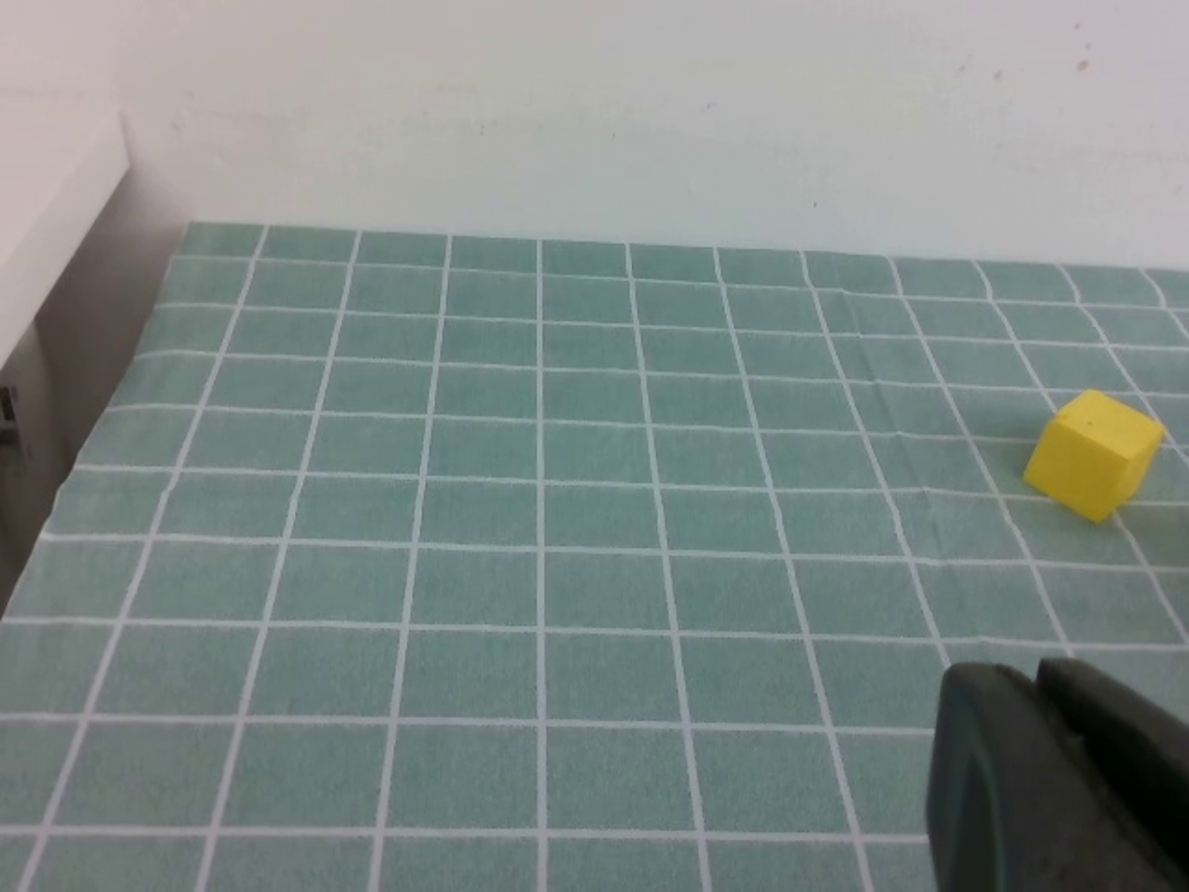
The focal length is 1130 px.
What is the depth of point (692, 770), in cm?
36.1
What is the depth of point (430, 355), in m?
0.53
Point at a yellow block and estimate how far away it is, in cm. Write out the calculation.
Position in the image: (1091, 456)
Edge pixels: (1067, 506), (1120, 401)
Apparent span = √((1120 − 1067)² + (506 − 401)²) = 118 px
Actual span ≈ 4.9 cm
Depth = focal length × actual span / apparent span = 1130 × 4.9 / 118 = 46.9 cm
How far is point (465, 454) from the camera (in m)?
0.48
